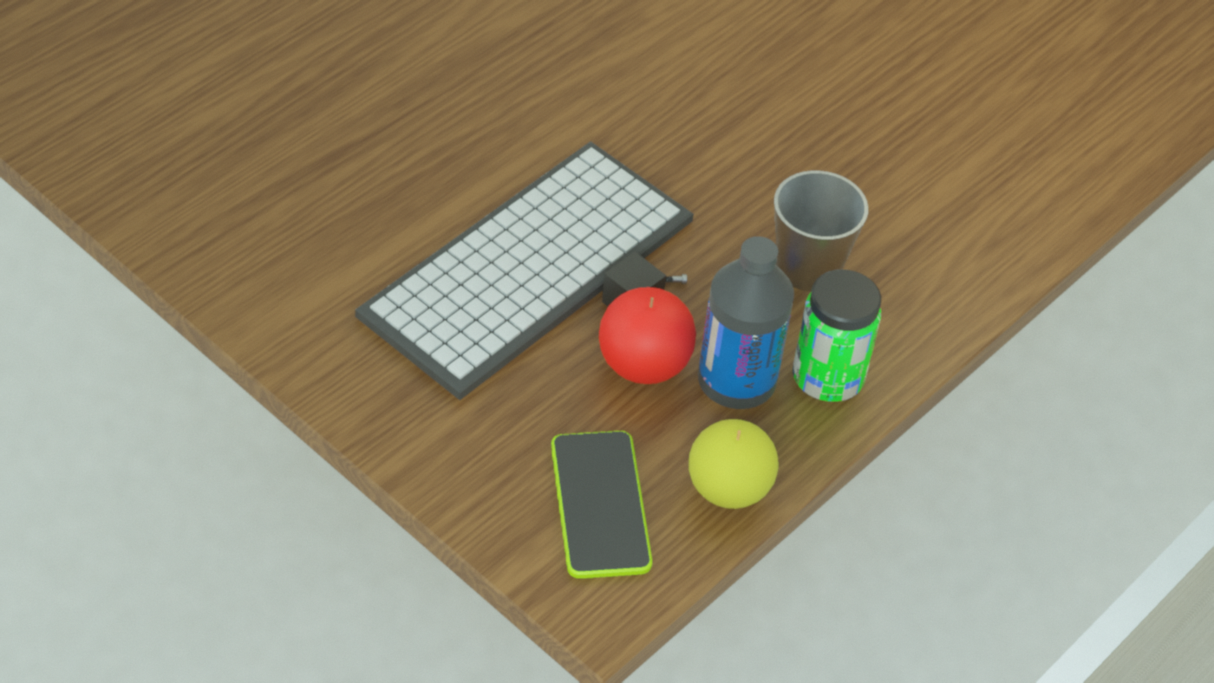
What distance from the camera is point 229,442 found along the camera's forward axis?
2.552m

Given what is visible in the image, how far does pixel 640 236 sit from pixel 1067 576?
2.785 ft

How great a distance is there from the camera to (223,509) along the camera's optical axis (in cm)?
249.0

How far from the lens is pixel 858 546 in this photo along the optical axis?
2.513 metres

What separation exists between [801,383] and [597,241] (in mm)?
233

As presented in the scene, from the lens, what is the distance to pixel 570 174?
1.979m

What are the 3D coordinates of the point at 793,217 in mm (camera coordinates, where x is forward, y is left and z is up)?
(1934, -168, 112)

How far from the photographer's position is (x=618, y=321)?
5.912 ft

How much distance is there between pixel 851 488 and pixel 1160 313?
1.711 ft

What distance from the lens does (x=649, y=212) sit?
1958 mm

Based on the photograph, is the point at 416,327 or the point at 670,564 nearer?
the point at 670,564

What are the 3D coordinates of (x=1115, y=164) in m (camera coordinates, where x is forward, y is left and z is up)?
(2.058, -0.489, 0.171)

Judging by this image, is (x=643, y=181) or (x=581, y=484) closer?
(x=581, y=484)

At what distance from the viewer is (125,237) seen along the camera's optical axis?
1.917m

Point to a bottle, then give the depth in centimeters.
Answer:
[746,328], 175.4 centimeters

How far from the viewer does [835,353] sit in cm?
179.1

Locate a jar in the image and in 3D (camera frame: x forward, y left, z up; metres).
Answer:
[837,335], at (1.776, -0.191, 0.005)

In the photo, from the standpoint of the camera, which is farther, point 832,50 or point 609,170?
point 832,50

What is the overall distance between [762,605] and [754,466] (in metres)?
0.759
